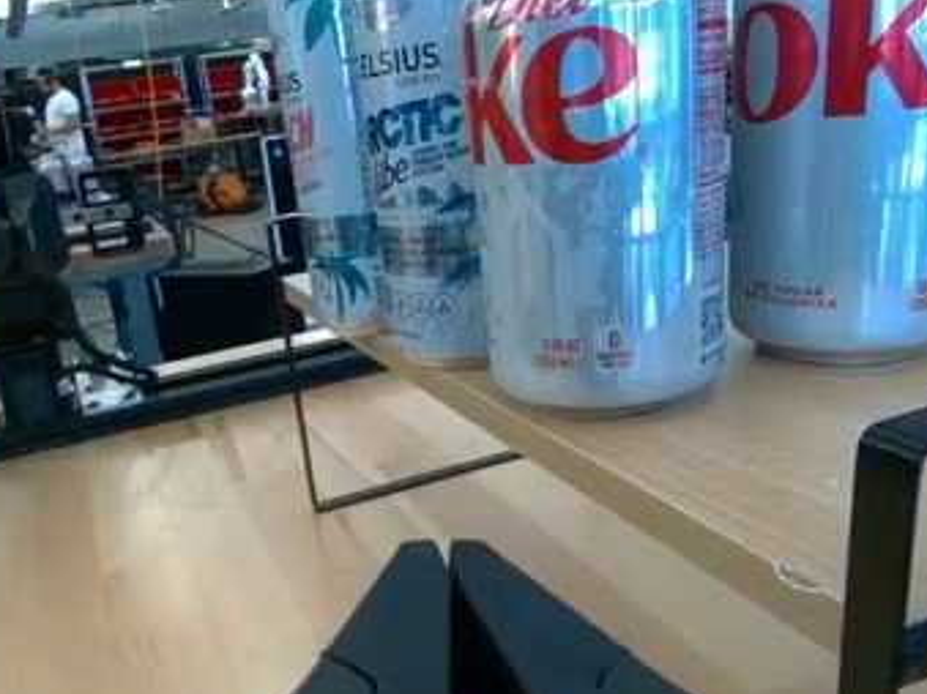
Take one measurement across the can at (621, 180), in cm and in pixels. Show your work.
Actual size ≈ 6.3 cm
Endpoints: (477, 180), (723, 180)
Apparent size = 723 − 477 = 246 px
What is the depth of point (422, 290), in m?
0.295
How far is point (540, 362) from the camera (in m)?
0.240
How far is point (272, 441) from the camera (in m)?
0.671
